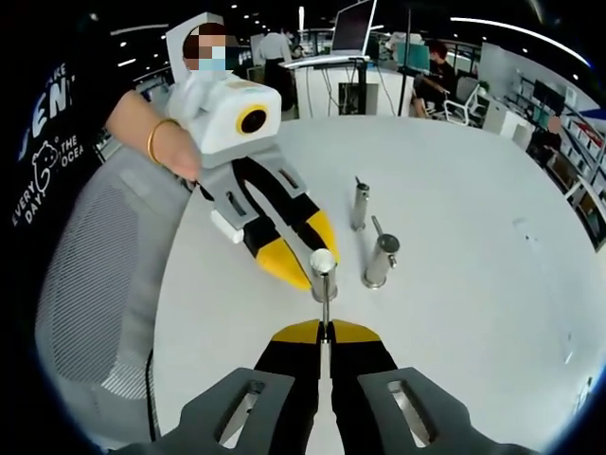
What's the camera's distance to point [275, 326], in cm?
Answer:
Approximately 17.6 centimeters.
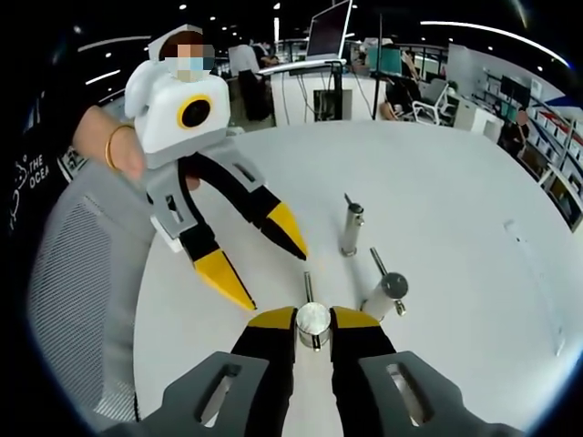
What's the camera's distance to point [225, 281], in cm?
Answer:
Approximately 11.1 centimeters.
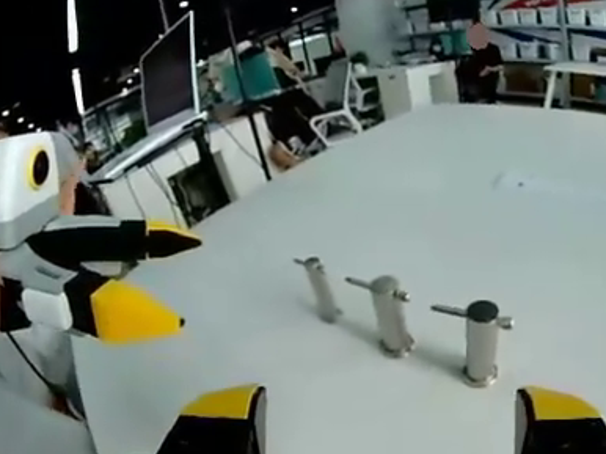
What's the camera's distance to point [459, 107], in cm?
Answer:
Approximately 93.5 centimeters.
